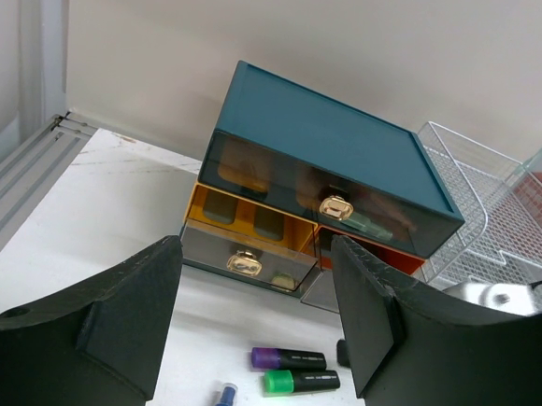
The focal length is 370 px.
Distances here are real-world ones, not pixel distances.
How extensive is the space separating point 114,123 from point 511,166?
31.13 inches

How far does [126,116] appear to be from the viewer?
71.6cm

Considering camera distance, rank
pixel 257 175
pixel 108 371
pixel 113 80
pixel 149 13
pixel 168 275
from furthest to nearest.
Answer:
pixel 113 80 → pixel 149 13 → pixel 257 175 → pixel 168 275 → pixel 108 371

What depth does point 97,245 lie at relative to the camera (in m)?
0.50

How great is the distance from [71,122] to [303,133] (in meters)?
0.49

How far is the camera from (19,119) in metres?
0.72

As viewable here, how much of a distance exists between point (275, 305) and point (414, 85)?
0.46 meters

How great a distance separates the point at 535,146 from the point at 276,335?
2.089ft

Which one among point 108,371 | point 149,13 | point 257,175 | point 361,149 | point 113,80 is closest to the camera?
point 108,371

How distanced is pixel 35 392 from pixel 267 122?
40.7 centimetres

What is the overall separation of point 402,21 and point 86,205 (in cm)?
57.7

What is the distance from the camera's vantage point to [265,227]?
0.53m

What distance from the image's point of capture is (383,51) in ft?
2.04

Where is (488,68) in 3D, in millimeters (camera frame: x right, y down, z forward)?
(378, -234, 633)

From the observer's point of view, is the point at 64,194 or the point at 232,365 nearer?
the point at 232,365

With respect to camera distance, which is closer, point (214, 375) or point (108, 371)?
point (108, 371)

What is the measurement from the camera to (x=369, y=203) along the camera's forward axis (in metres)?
0.44

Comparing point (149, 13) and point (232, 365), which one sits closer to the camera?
point (232, 365)

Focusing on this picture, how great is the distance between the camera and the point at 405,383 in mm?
72

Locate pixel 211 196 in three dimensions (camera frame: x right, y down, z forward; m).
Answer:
(-0.086, -0.010, 0.531)

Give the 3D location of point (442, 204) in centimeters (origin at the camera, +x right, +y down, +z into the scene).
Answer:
(21.9, 0.2, 46.6)

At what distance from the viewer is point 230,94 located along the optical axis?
46.1cm

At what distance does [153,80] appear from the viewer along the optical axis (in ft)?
2.19
